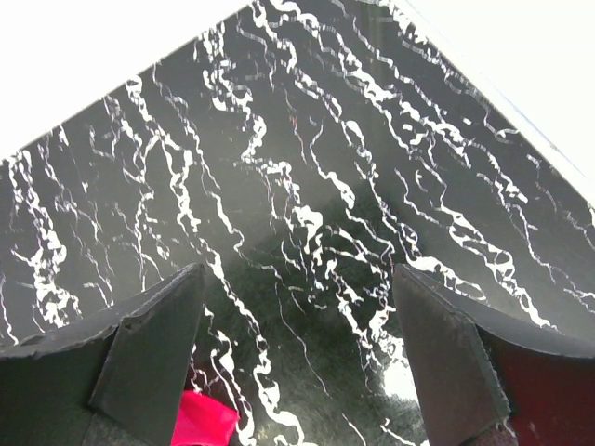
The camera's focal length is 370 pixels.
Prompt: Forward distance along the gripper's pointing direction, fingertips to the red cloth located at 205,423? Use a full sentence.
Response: The approach-axis offset between the TCP and the red cloth located at 205,423 is 0.7 cm.

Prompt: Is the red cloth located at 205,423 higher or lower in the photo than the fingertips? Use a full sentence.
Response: In the photo, the red cloth located at 205,423 appears lower than the fingertips.

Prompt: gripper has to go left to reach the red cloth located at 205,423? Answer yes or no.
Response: Yes.

